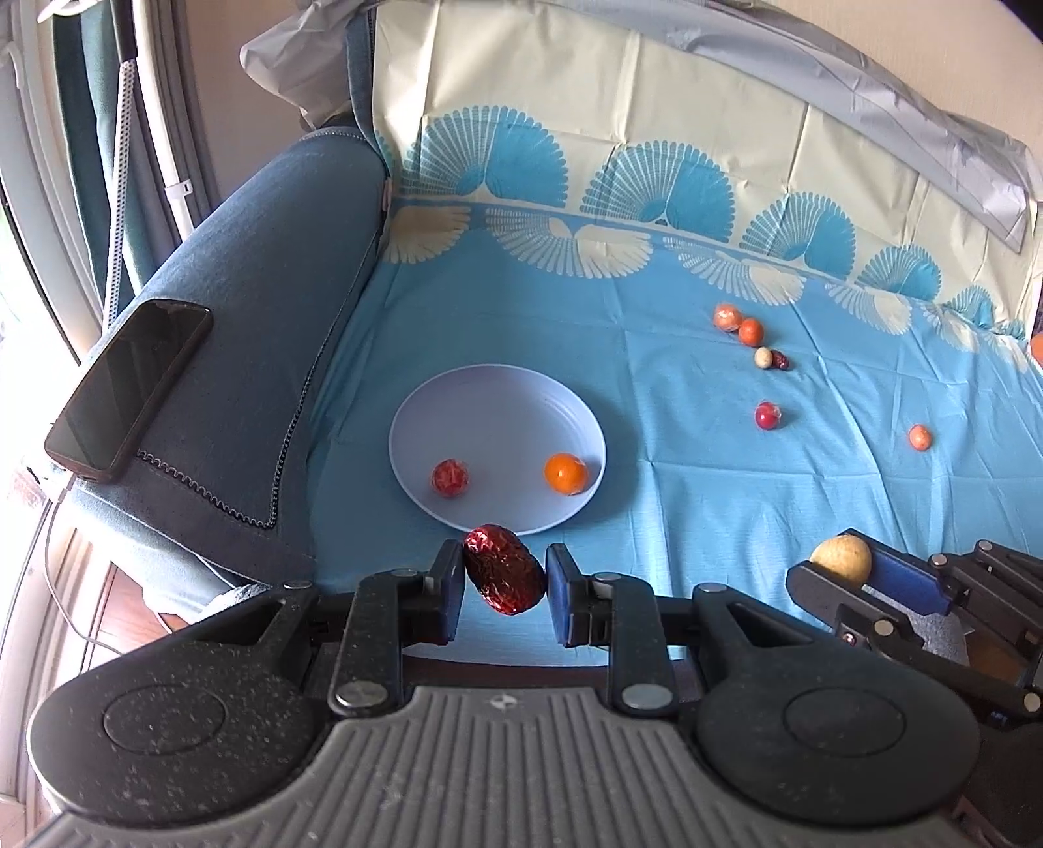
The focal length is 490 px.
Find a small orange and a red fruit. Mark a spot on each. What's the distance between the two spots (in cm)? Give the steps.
Small orange: pixel (566, 472), depth ≈ 42.0 cm
Red fruit: pixel (508, 578), depth ≈ 13.2 cm
Difference in the image plane ≈ 5.1 cm
Depth difference = 42.0 − 13.2 = 28.8 cm
Straight-line distance = √(difference in the image plane² + depth difference²) = √(5.1² + 28.8²) = 29.2 cm
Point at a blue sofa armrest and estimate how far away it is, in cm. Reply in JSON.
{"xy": [280, 263], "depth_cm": 42.2}
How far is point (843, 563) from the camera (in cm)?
14.3
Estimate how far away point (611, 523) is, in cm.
42.5
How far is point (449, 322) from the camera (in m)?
0.59
